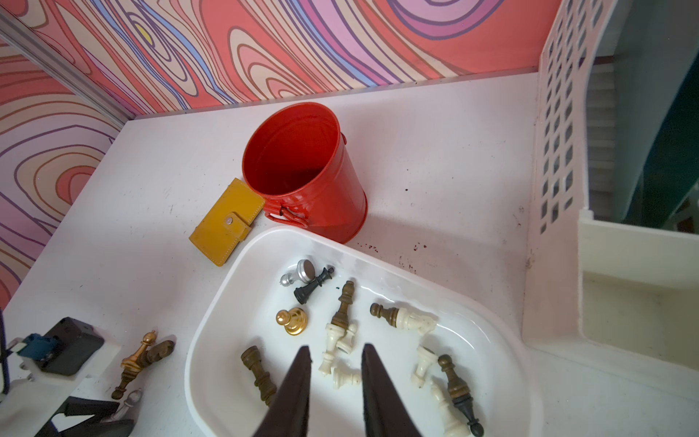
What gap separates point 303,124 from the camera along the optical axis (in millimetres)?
251

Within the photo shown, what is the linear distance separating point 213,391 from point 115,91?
693 mm

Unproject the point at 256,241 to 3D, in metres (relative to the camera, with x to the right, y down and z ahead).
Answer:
(-0.084, 0.023, 0.254)

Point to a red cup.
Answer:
(302, 169)

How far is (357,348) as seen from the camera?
236 mm

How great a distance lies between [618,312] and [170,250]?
0.509 meters

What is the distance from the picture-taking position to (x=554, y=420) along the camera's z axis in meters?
0.177

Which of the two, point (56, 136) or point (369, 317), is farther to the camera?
point (56, 136)

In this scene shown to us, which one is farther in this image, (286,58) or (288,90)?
(288,90)

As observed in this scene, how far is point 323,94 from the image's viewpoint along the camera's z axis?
43.8cm

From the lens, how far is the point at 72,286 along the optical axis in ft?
1.361

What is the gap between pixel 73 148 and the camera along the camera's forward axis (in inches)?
22.19

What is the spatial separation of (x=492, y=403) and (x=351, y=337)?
0.120 meters

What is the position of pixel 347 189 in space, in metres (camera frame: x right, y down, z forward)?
(0.009, -0.026, 0.239)

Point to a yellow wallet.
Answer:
[227,222]

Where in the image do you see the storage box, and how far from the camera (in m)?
(234,314), 0.255 m

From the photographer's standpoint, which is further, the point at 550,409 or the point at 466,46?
the point at 466,46

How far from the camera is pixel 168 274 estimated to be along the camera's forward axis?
1.173 ft

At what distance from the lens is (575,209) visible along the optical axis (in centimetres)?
15.0

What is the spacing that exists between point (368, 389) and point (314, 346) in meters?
0.192
